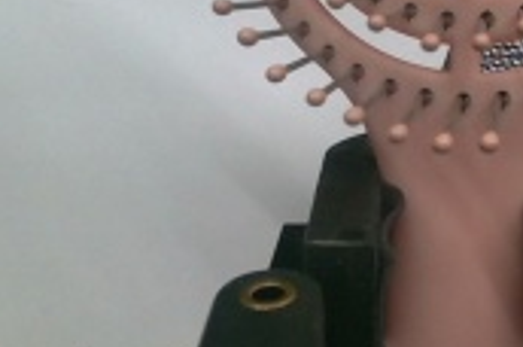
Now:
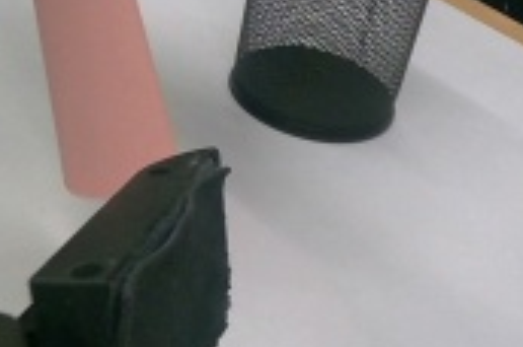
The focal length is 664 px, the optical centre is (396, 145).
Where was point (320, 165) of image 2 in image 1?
hidden
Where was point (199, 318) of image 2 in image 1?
on the gripper
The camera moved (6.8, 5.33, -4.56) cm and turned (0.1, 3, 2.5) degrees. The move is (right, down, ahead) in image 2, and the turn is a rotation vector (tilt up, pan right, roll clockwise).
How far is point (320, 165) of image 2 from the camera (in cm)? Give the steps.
Match in image 1: hidden, so can't triangulate
Estimated depth ≈ 28.6 cm
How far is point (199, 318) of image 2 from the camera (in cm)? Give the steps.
Match in image 1: it moves with the camera, so can't triangulate
Estimated depth ≈ 8.2 cm
